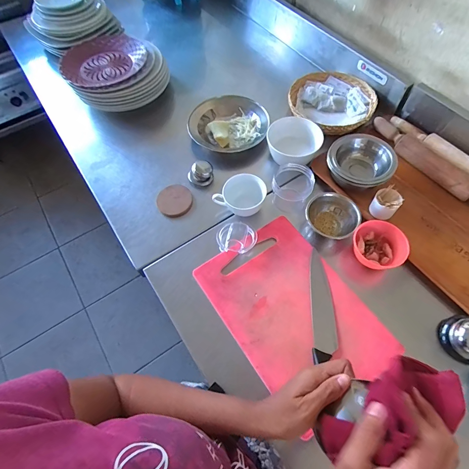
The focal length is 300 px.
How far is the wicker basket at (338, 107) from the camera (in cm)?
84.1
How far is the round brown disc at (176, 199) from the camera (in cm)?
70.7
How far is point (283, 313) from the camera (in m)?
0.563
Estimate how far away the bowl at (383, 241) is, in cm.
60.8
